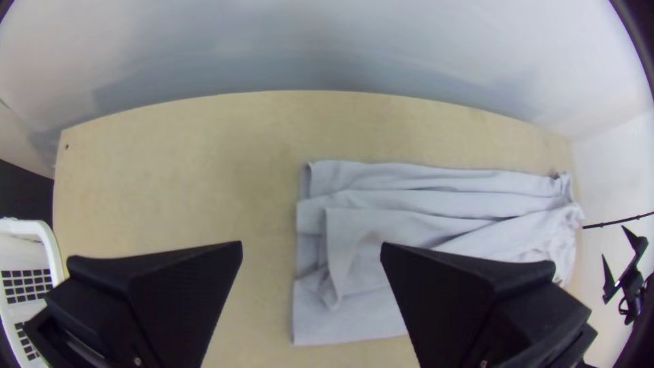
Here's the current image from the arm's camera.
1. I'm trying to figure out if the surface at [332, 288] or the t-shirt at pixel [435, 204] is closer to the camera. Which?
surface at [332, 288]
2. What's the depth of the surface at [265, 112] in this frame? (in mm) Just the number.
219
3. The surface at [320, 332] closer than 500 mm to the lens? Yes or no?
yes
